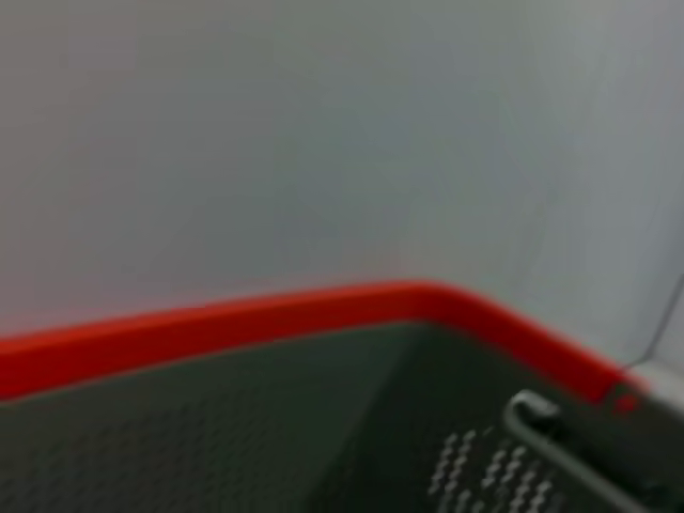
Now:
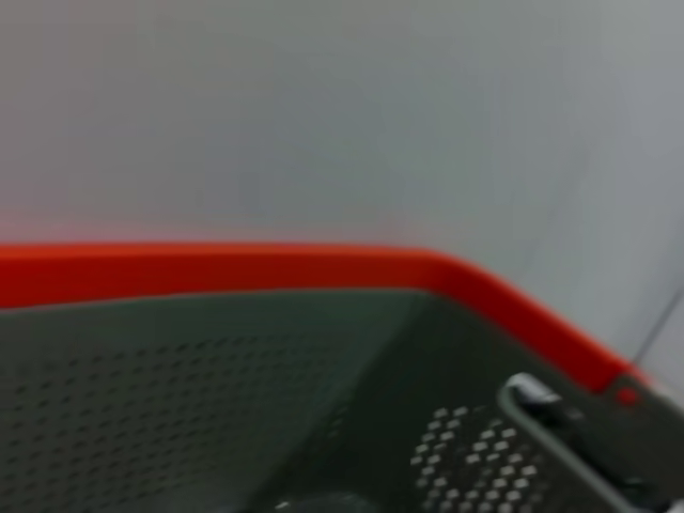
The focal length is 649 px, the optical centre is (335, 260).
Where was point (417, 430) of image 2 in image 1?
[431, 458]
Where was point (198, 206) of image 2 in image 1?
[183, 273]
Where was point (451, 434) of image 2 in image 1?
[464, 458]
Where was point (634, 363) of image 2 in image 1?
[649, 359]
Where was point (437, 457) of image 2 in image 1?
[454, 484]
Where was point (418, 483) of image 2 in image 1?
[439, 511]
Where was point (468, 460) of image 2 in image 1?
[484, 483]
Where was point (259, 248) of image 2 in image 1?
[248, 303]
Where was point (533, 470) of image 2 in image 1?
[549, 486]
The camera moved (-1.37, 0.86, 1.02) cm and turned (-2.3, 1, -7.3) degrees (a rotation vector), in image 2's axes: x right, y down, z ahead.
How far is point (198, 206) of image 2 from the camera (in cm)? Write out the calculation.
Same point in image 1: (183, 273)
Lens distortion: small
Without the rotation = (183, 273) rotated by (2.3, -1, 7.3) degrees = (172, 227)
Parallax in x = 172 - 198 = -26 px
Pixels from centre = 172 - 335 = -163 px
Depth = (focal length × move right - pixels from centre × move ahead) / parallax = (649 × (-1.37) - (-163) × 1.02) / (-26) = (-889.13 - (-166.26)) / (-26) = -722.87 / (-26) = 27.8 cm
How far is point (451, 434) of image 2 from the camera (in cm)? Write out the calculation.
Same point in image 1: (464, 458)
Lens distortion: small
Without the rotation = (464, 458) rotated by (2.3, -1, 7.3) degrees = (427, 443)
Parallax in x = 427 - 451 = -24 px
Pixels from centre = 427 - 335 = 92 px
Depth = (focal length × move right - pixels from centre × move ahead) / parallax = (649 × (-1.37) - 92 × 1.02) / (-24) = (-889.13 - 93.84) / (-24) = -982.97 / (-24) = 41.0 cm
